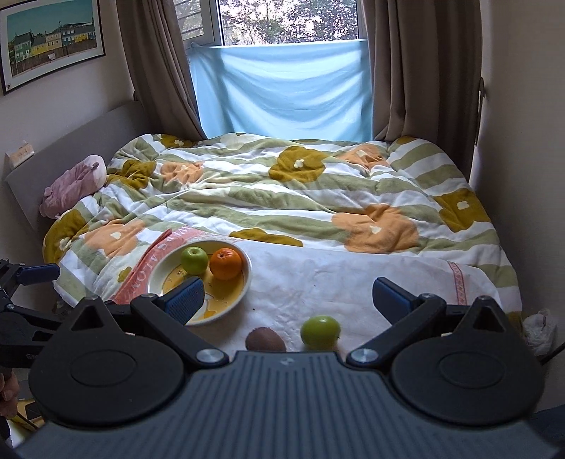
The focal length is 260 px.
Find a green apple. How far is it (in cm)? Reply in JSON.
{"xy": [194, 260], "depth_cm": 45.5}
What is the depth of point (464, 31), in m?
0.836
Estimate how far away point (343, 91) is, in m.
1.419
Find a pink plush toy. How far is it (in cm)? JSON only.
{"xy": [74, 184], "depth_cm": 93.7}
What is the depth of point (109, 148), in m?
1.250
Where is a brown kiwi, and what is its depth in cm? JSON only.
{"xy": [266, 340], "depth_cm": 33.3}
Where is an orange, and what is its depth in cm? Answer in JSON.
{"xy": [226, 263], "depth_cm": 44.4}
